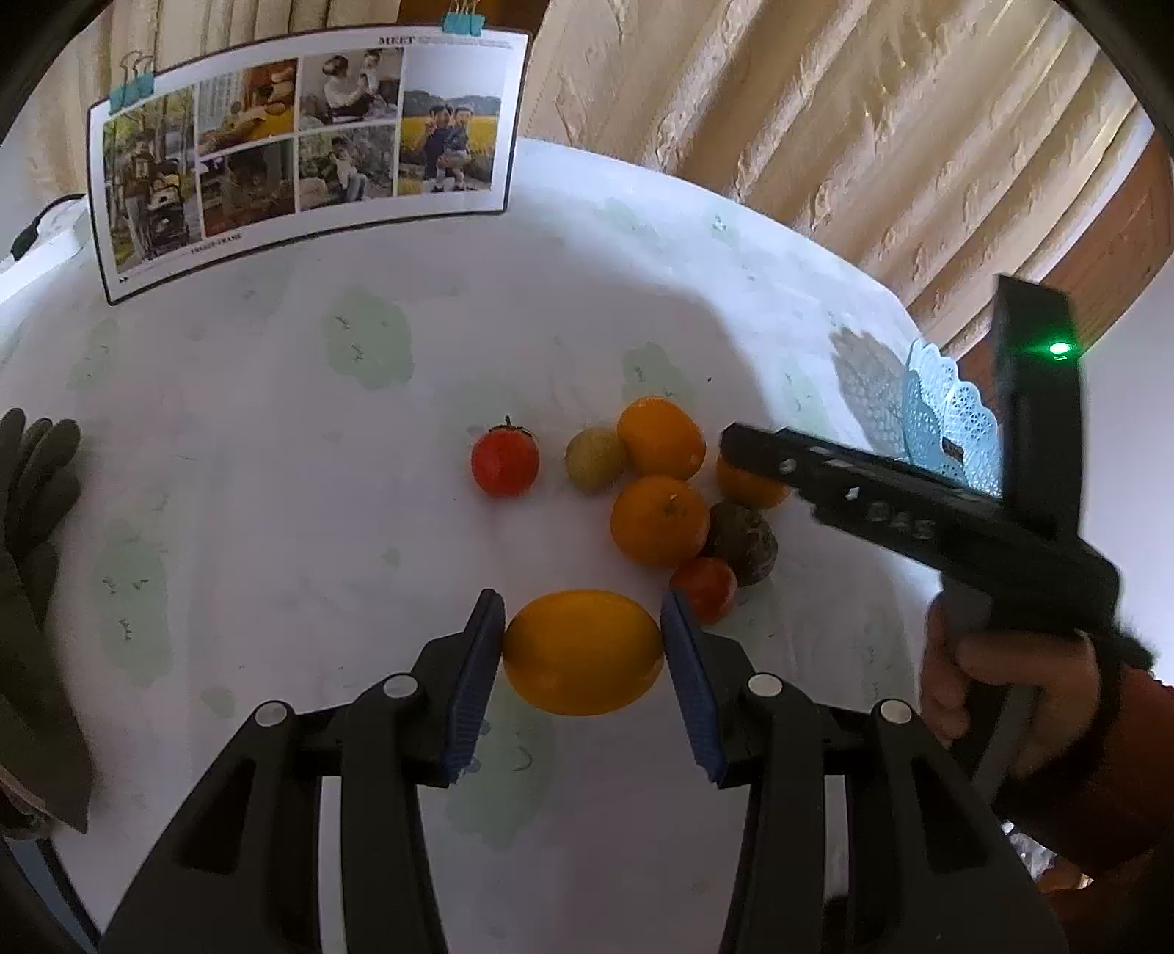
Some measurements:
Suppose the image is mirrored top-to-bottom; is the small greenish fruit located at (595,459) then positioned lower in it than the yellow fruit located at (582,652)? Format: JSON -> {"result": "yes"}
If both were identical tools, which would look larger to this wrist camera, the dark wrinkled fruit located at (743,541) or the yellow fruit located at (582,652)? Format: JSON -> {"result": "the yellow fruit"}
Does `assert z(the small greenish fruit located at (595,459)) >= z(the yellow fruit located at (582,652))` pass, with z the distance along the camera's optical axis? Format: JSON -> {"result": "yes"}
